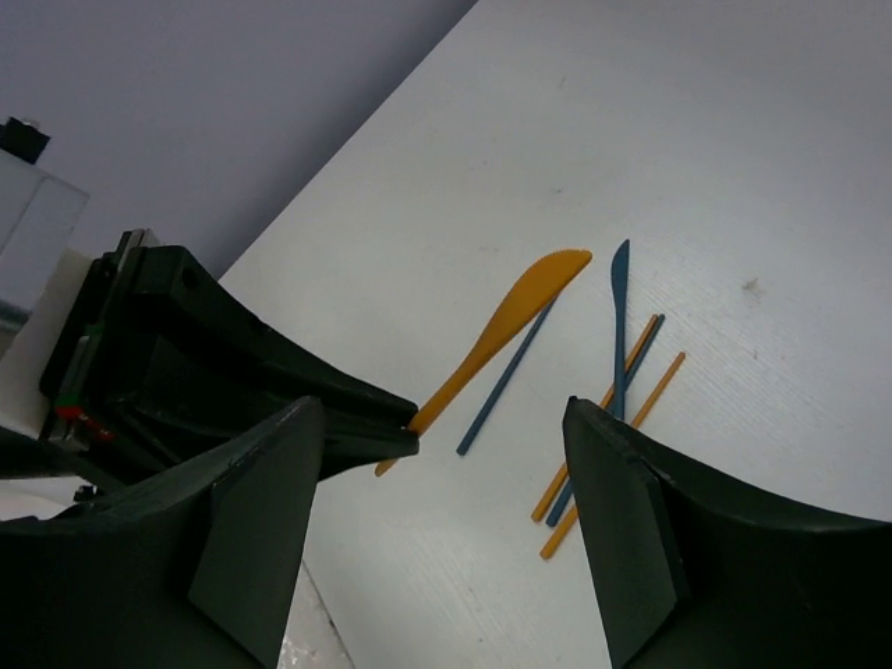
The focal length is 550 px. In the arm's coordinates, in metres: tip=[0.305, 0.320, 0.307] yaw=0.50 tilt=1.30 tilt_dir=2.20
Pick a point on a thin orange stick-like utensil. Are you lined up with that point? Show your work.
Thin orange stick-like utensil: at (496, 335)
Spot straight below the gripper: (628, 511)
Gap right in the image ≈ 0.008 m (as if seen from straight overhead; perspective puts the point's pixel left of the landing spot)
Gap up in the image ≈ 0.031 m
Image right, in the arm's axes = (cos(yaw), sin(yaw)) = (cos(0.50), sin(0.50)) = (0.878, 0.479)
Image up, in the arm's axes = (-sin(yaw), cos(yaw)) = (-0.479, 0.878)
Move = gap right × image right + gap up × image up = 0.008 × (0.878, 0.479) + 0.031 × (-0.479, 0.878) = (-0.008, 0.031) m
Target = tip + move = (0.305, 0.320) + (-0.008, 0.031) = (0.297, 0.351) m
Length of the move = √((-0.008)² + 0.031²) = 0.032 m
Lined up (within 0.02 m)? 0.032 ≥ 0.02, so no
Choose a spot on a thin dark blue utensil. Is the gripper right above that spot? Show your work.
Thin dark blue utensil: at (468, 438)
Spot straight below the gripper: (628, 511)
Gap right in the image ≈ -0.123 m
Gap up in the image ≈ 0.066 m
Image right, in the arm's axes = (cos(yaw), sin(yaw)) = (cos(0.50), sin(0.50)) = (0.878, 0.479)
Image up, in the arm's axes = (-sin(yaw), cos(yaw)) = (-0.479, 0.878)
Move = gap right × image right + gap up × image up = -0.123 × (0.878, 0.479) + 0.066 × (-0.479, 0.878) = (-0.140, -0.001) m
Target = tip + move = (0.305, 0.320) + (-0.140, -0.001) = (0.165, 0.319) m
Length of the move = √((-0.140)² + (-0.001)²) = 0.140 m
Lined up (within 0.02 m)? 0.140 ≥ 0.02, so no
